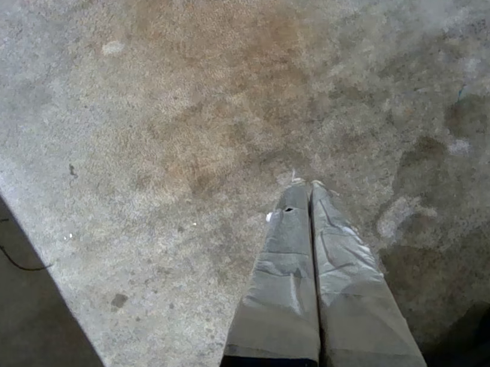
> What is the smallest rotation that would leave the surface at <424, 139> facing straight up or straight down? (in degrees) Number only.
0
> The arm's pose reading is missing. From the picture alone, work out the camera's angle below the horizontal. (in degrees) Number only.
84
